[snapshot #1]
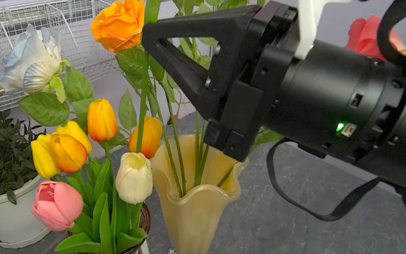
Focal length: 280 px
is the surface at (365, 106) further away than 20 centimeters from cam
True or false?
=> false
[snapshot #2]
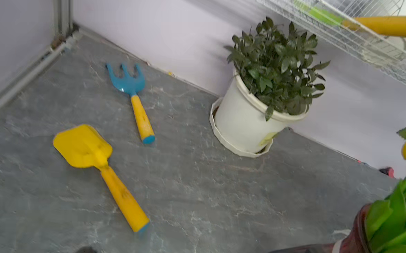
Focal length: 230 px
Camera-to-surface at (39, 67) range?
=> about 44.1 centimeters
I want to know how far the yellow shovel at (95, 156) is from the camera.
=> about 35.4 centimeters
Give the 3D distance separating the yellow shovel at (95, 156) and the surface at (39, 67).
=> about 23.0 centimeters
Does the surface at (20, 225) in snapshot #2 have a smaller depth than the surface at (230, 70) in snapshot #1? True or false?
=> false
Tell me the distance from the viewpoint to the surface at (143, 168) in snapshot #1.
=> about 22.5 centimeters
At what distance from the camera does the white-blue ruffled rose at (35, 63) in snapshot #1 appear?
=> about 27.2 centimeters
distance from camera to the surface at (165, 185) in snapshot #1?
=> about 36.3 centimeters
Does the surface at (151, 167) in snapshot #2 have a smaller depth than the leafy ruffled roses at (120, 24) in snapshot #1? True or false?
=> false
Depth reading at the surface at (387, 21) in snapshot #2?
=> about 32.2 centimeters
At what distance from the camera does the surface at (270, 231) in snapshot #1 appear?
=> about 59.5 centimeters
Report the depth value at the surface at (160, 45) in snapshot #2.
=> about 57.5 centimeters
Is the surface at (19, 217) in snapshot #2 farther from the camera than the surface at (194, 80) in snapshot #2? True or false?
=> false
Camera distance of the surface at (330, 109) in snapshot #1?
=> about 15.9 centimeters
